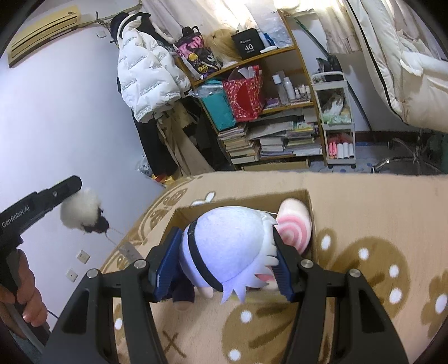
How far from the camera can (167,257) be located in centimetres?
8.6

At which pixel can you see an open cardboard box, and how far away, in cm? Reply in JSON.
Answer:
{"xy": [306, 196], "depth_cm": 22.9}

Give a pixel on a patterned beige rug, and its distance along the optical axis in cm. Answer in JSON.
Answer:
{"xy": [364, 201], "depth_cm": 27.3}

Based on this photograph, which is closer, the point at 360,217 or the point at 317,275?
the point at 317,275

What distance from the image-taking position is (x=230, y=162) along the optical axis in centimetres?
130.3

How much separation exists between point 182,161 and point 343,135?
3.797ft

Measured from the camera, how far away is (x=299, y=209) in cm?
20.6

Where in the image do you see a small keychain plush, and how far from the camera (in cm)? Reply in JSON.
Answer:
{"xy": [81, 214], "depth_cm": 13.6}

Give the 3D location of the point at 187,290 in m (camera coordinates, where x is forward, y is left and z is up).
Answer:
(0.100, 0.024, -0.071)

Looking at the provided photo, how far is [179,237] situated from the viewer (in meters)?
0.108

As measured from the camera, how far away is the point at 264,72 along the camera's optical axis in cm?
87.1

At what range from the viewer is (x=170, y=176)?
129.2 centimetres

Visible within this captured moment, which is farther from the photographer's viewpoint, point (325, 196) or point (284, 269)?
point (325, 196)

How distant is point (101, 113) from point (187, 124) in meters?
0.719

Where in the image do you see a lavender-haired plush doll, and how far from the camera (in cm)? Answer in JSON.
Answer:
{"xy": [226, 243], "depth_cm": 8.9}

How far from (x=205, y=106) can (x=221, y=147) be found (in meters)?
0.332

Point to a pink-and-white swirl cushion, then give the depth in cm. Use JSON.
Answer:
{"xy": [293, 223], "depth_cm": 20.0}

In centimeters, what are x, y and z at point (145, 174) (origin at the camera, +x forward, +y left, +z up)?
(125.7, 61.2, 9.5)

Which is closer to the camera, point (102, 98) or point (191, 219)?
point (191, 219)

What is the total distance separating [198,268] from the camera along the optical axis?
0.301 ft

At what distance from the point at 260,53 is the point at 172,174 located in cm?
102.3

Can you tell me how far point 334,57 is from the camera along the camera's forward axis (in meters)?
0.526
